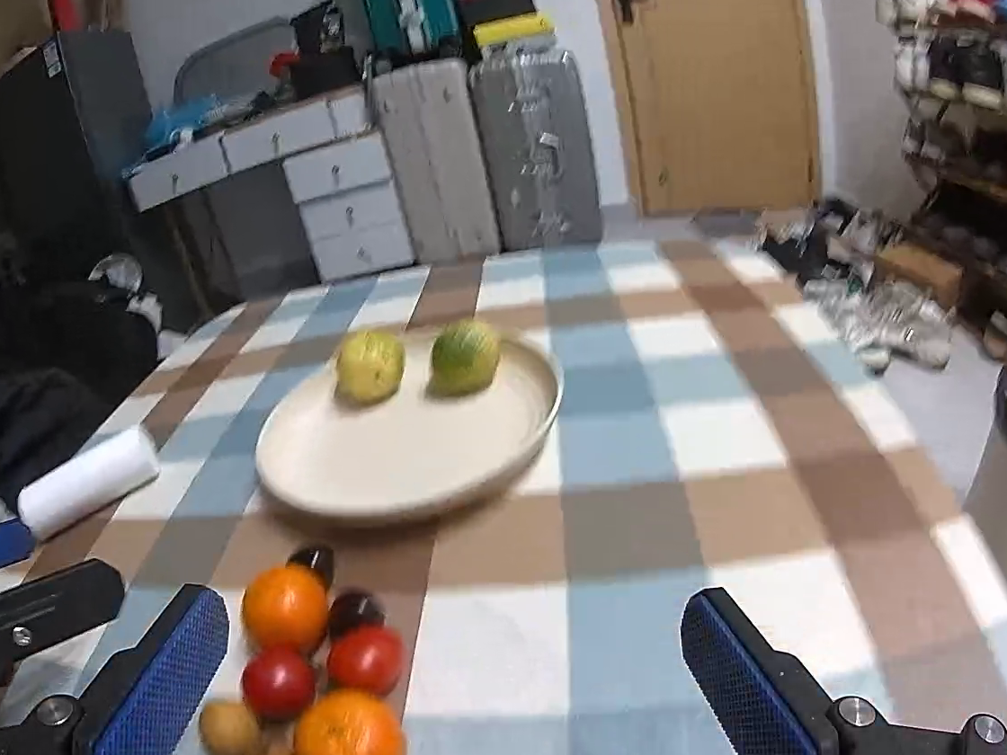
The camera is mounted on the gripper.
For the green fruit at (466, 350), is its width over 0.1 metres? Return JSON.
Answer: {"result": false}
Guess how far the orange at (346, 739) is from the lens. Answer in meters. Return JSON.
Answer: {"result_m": 0.164}
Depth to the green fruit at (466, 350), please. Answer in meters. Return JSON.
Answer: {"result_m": 0.356}
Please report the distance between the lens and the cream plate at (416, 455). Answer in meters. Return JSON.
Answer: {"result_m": 0.336}
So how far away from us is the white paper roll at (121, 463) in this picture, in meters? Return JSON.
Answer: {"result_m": 0.364}
